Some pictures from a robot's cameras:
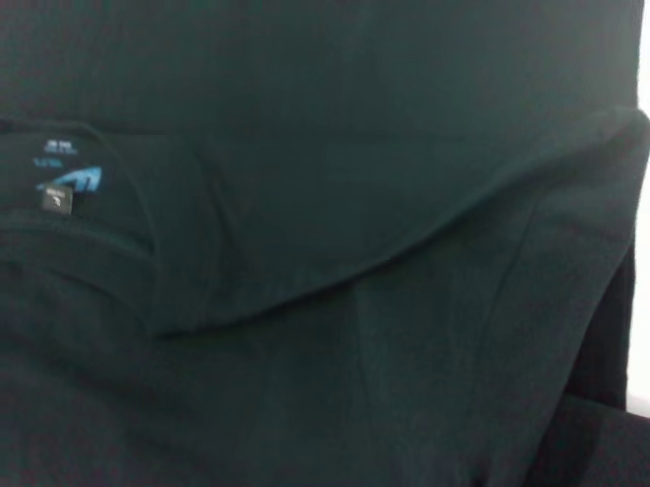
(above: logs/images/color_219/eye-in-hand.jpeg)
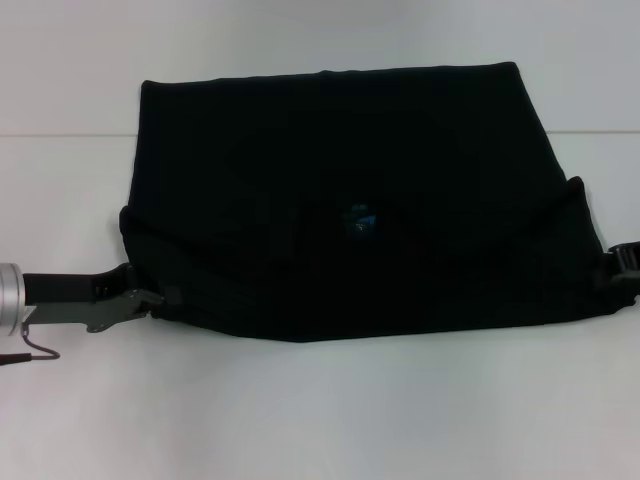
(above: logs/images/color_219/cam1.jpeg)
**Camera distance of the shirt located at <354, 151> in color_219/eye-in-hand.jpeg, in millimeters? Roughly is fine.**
The camera depth at the shirt located at <354, 151> in color_219/eye-in-hand.jpeg is 275 millimetres.

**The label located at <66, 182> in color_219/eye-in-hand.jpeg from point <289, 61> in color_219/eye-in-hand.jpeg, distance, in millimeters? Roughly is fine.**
Point <289, 61> in color_219/eye-in-hand.jpeg lies at a distance from the label located at <66, 182> in color_219/eye-in-hand.jpeg of about 132 millimetres.

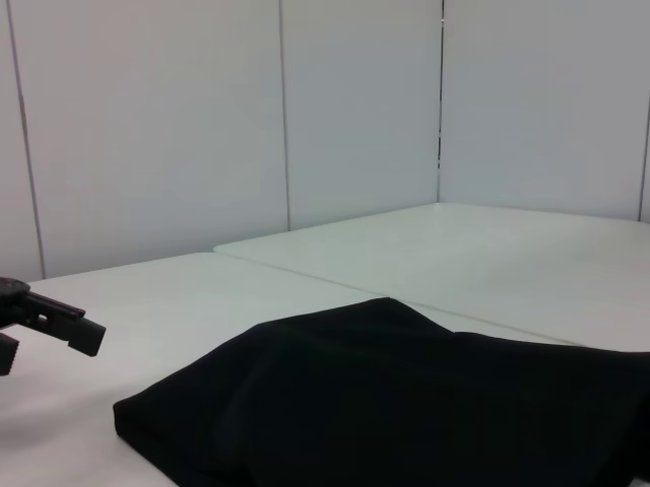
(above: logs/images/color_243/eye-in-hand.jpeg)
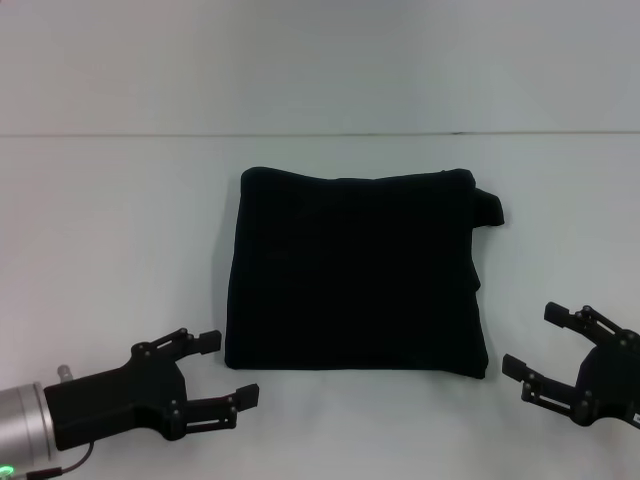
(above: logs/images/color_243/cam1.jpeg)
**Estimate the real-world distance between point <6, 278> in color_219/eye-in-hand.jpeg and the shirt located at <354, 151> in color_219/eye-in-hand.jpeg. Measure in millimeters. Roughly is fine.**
A string stretched from point <6, 278> in color_219/eye-in-hand.jpeg to the shirt located at <354, 151> in color_219/eye-in-hand.jpeg would measure 186 millimetres.

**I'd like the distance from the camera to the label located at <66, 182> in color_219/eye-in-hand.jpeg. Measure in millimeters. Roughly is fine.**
The distance from the camera to the label located at <66, 182> in color_219/eye-in-hand.jpeg is 323 millimetres.

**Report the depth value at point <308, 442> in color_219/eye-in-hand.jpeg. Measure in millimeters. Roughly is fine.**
The depth of point <308, 442> in color_219/eye-in-hand.jpeg is 233 millimetres.

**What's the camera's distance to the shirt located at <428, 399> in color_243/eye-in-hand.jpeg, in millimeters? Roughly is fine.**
Seen from the camera, the shirt located at <428, 399> in color_243/eye-in-hand.jpeg lies at a depth of 413 millimetres.

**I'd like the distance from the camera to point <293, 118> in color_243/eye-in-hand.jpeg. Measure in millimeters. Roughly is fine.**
Along the camera's viewing axis, point <293, 118> in color_243/eye-in-hand.jpeg is 1078 millimetres out.

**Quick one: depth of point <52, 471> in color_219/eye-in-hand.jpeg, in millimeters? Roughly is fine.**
The depth of point <52, 471> in color_219/eye-in-hand.jpeg is 263 millimetres.

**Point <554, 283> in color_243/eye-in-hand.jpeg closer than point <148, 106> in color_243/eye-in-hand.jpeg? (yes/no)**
Yes.

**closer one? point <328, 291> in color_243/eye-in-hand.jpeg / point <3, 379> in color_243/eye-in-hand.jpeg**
When point <328, 291> in color_243/eye-in-hand.jpeg and point <3, 379> in color_243/eye-in-hand.jpeg are compared by distance to the camera, the closer is point <3, 379> in color_243/eye-in-hand.jpeg.

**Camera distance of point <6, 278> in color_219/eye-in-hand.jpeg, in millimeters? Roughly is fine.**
By my estimate, point <6, 278> in color_219/eye-in-hand.jpeg is 311 millimetres from the camera.

